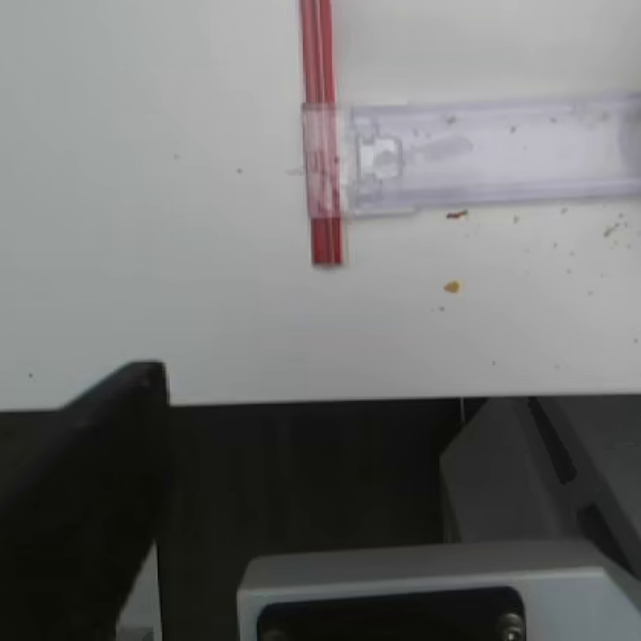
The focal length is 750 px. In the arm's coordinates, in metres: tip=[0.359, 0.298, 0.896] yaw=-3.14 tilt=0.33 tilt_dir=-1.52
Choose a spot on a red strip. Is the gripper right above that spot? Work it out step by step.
Red strip: at (326, 188)
Where the gripper would land: (415, 302)
Gap right in the image ≈ -0.030 m
Gap up in the image ≈ 0.039 m
Image right, in the arm's axes = (cos(yaw), sin(yaw)) = (cos(-3.14), sin(-3.14)) = (-1.000, -0.002)
Image up, in the arm's axes = (-sin(yaw), cos(yaw)) = (0.002, -1.000)
Move = gap right × image right + gap up × image up = -0.030 × (-1.000, -0.002) + 0.039 × (0.002, -1.000) = (0.030, -0.039) m
New position = tip + move = (0.359, 0.298) + (0.030, -0.039) = (0.389, 0.259) m
Length of the move = √(0.030² + (-0.039)²) = 0.049 m
Lined up (within 0.02 m)? 0.049 ≥ 0.02, so no
